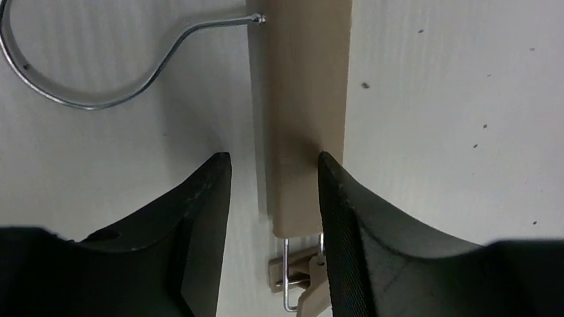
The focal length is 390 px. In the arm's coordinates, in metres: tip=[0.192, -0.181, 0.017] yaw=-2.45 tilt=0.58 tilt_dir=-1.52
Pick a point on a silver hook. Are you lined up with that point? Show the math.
Silver hook: pixel (33, 79)
Where the gripper would land: (270, 162)
Error right in the image ≈ -0.072 m
Error up in the image ≈ 0.042 m
Image right, in the arm's axes = (cos(yaw), sin(yaw)) = (cos(-2.45), sin(-2.45)) = (-0.770, -0.638)
Image up, in the arm's axes = (-sin(yaw), cos(yaw)) = (0.638, -0.770)
Move = error right × image right + error up × image up = -0.072 × (-0.770, -0.638) + 0.042 × (0.638, -0.770) = (0.082, 0.014) m
Goal = tip + move = (0.192, -0.181) + (0.082, 0.014) = (0.274, -0.167) m
Distance to move = √(0.082² + 0.014²) = 0.083 m
Lined up (within 0.02 m)? 0.083 ≥ 0.02, so no
